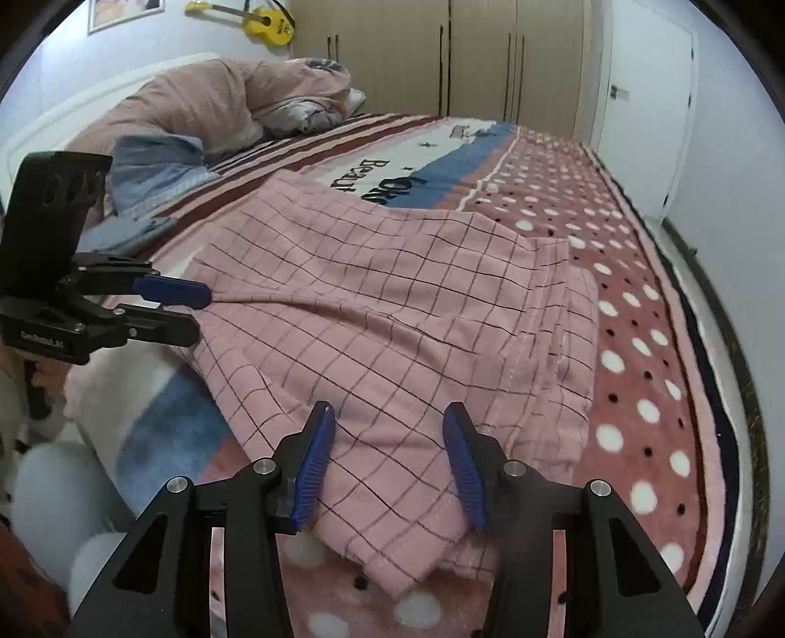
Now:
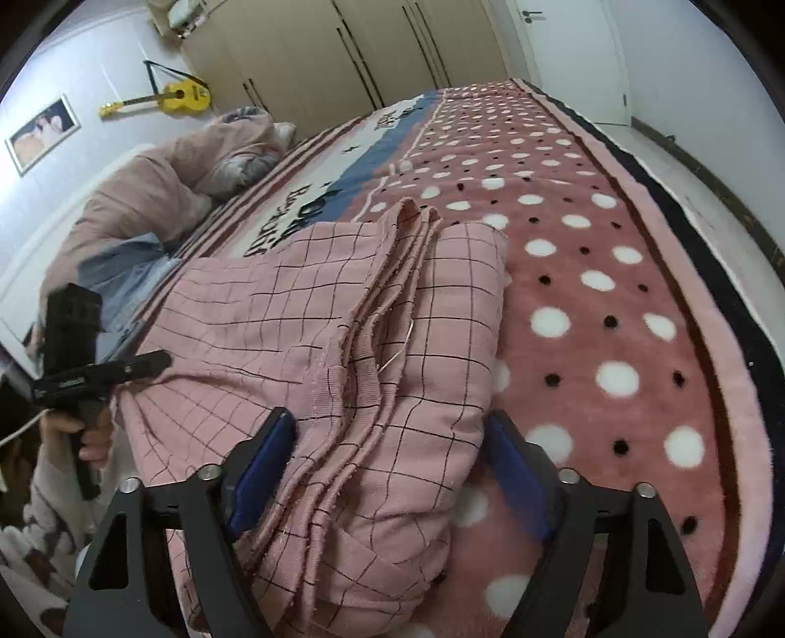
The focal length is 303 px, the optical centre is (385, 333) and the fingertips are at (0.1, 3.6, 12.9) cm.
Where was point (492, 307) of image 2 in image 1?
[597, 337]
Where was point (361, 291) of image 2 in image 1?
[528, 296]
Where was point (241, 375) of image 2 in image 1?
[391, 322]
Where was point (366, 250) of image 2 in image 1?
[523, 261]
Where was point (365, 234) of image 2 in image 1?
[522, 246]
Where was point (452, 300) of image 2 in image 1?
[581, 324]
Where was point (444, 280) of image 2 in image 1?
[576, 309]
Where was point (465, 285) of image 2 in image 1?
[587, 318]
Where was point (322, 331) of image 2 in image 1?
[490, 313]
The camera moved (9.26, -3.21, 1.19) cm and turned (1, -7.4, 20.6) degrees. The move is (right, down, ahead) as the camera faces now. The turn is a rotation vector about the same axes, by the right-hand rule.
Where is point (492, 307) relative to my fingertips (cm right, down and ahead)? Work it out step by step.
Match in image 1: (597, 337)
Lens distortion: too large to triangulate
Depth by eye ≈ 11.8 cm
Right of the camera ≈ 4.4 cm
Down from the camera ≈ -1.1 cm
Offset = (right, down, depth) - fingertips = (4.4, -1.1, 11.8) - (0.1, 3.6, 12.9) = (4.3, -4.7, -1.1) cm
Would closing now pinch that exact spot? no
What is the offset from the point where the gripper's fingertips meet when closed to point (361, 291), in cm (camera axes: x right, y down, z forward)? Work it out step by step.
Match in image 1: (528, 296)
Lens distortion: too large to triangulate
Depth by eye ≈ 11.8 cm
Right of the camera = (x - centre x) * depth / focal length = (361 - 385) * 11.8 / 303 = -0.9 cm
Down from the camera = (y - centre y) * depth / focal length = (291 - 333) * 11.8 / 303 = -1.6 cm
Offset = (right, down, depth) - fingertips = (-0.9, -1.6, 11.8) - (0.1, 3.6, 12.9) = (-1.0, -5.2, -1.1) cm
Would closing now pinch that exact spot? no
